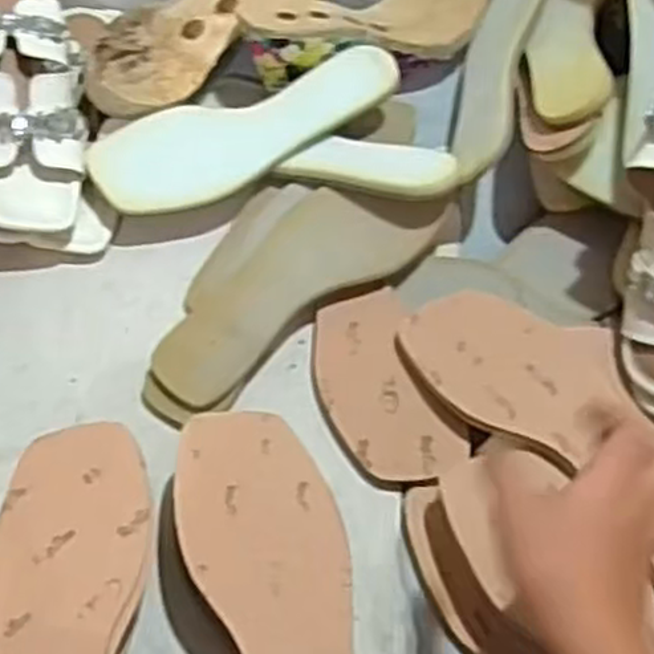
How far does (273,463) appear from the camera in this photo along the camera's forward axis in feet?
1.848

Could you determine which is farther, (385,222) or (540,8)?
(540,8)

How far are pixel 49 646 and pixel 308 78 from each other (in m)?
0.438

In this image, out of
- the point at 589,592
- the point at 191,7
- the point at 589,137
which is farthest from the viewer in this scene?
the point at 191,7

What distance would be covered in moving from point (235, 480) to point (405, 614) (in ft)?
0.409

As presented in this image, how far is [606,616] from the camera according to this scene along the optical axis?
427 millimetres

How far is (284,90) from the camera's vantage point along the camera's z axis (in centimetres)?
72.0

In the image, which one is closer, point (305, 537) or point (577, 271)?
point (305, 537)

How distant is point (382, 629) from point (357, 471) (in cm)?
9.6

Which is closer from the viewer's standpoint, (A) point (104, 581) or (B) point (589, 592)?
(B) point (589, 592)

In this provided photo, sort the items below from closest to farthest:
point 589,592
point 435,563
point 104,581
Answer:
point 589,592
point 104,581
point 435,563

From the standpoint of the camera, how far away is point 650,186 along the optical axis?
2.005ft

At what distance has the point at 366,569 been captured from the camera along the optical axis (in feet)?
1.951

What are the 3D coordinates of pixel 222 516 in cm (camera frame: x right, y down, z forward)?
(-5.9, 10.6, 54.4)

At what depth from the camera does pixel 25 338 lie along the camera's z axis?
0.668m

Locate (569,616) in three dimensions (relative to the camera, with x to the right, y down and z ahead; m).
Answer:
(0.100, 0.121, 0.429)

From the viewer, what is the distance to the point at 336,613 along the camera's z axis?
1.721 feet

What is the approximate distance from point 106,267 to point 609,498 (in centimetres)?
39.2

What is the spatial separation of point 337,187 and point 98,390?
0.221m

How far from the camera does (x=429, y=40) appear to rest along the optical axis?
31.32 inches

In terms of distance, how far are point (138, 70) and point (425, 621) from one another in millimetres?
437

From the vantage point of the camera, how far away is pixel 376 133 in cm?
76.2

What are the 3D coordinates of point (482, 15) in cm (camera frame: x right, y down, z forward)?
(12.5, -25.4, 80.0)
